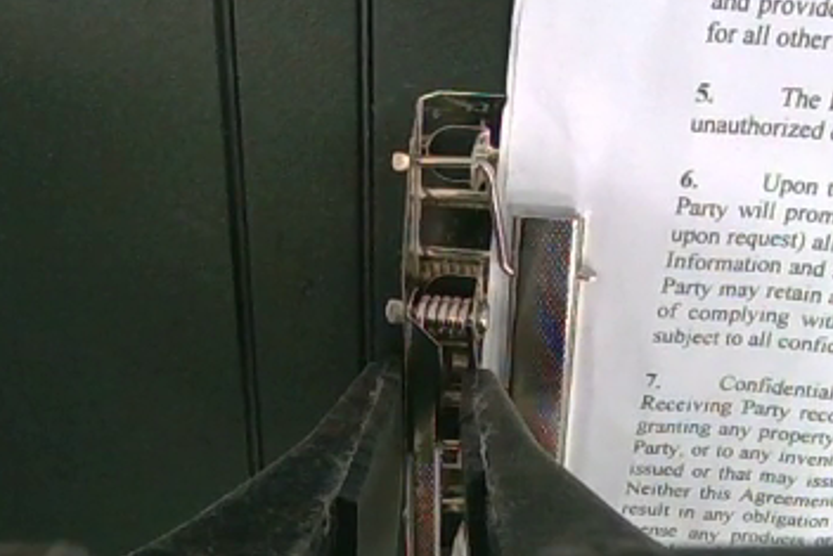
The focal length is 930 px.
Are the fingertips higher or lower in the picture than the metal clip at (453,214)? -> Lower
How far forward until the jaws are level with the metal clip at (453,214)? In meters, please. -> Approx. 0.015 m
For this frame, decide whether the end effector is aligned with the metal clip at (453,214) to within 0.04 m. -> Yes
